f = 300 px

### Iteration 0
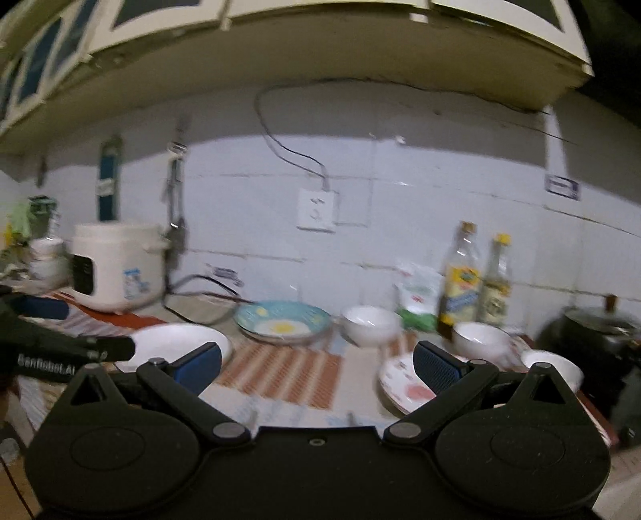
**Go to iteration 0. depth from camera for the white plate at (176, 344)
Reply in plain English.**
Looking through the camera, the white plate at (176, 344) is about 48.8 cm away.

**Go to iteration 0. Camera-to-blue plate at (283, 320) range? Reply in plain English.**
The distance between the lens and the blue plate at (283, 320) is 65.5 cm.


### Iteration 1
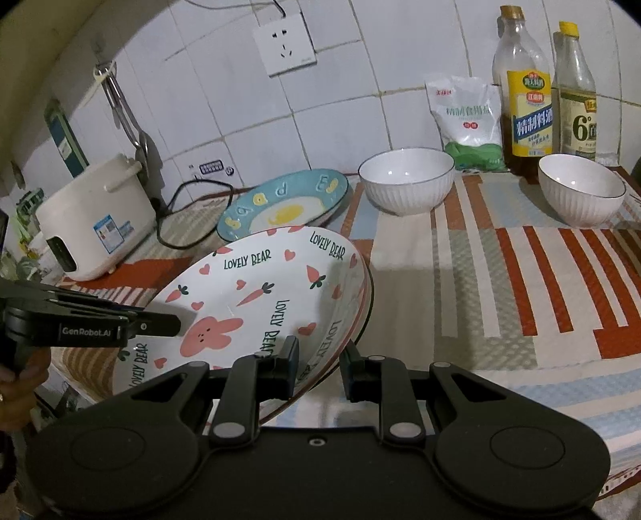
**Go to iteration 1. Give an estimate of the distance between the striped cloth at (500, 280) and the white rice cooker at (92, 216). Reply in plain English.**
The striped cloth at (500, 280) and the white rice cooker at (92, 216) are 63.9 cm apart.

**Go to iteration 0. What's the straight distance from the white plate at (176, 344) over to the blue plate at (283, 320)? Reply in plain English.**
The straight-line distance between the white plate at (176, 344) and the blue plate at (283, 320) is 24.4 cm.


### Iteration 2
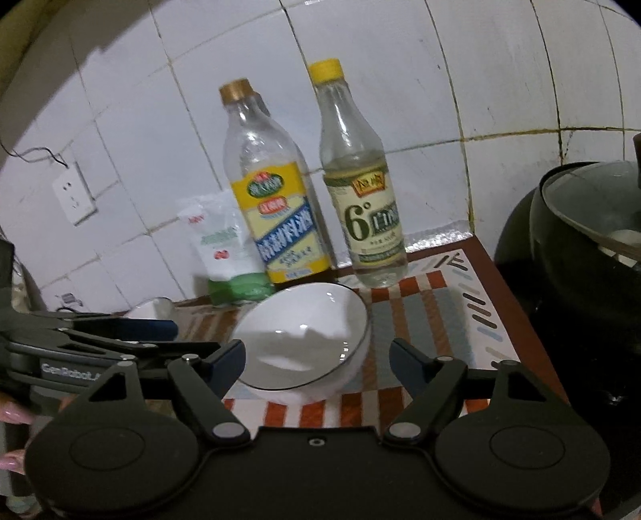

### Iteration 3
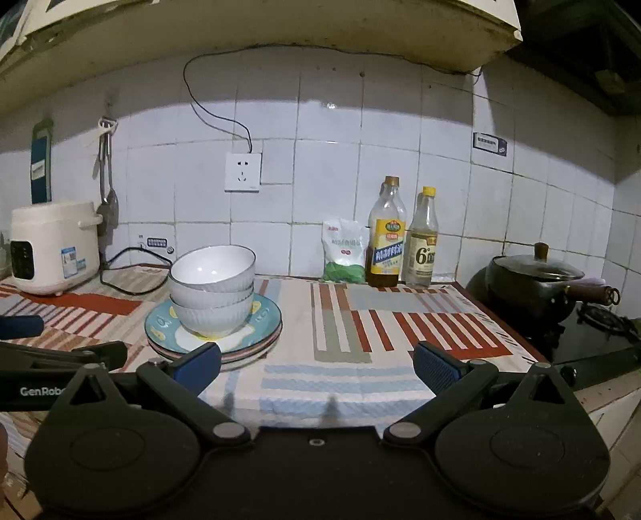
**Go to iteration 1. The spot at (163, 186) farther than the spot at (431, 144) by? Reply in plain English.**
The depth offset of the spot at (163, 186) relative to the spot at (431, 144) is 20.3 cm.

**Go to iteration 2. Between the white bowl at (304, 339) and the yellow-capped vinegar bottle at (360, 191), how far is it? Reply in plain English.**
A straight line from the yellow-capped vinegar bottle at (360, 191) to the white bowl at (304, 339) would be 15.2 cm long.

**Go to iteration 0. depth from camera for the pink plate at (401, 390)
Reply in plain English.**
The pink plate at (401, 390) is at a depth of 40.7 cm.

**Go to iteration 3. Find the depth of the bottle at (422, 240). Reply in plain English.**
The z-distance from the camera to the bottle at (422, 240) is 66.5 cm.

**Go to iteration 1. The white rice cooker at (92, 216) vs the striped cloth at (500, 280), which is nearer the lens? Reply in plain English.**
Of the white rice cooker at (92, 216) and the striped cloth at (500, 280), the shallower in depth is the striped cloth.

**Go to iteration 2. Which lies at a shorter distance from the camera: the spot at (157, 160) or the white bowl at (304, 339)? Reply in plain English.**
Comparing the spot at (157, 160) with the white bowl at (304, 339), the nearer to the camera is the white bowl at (304, 339).

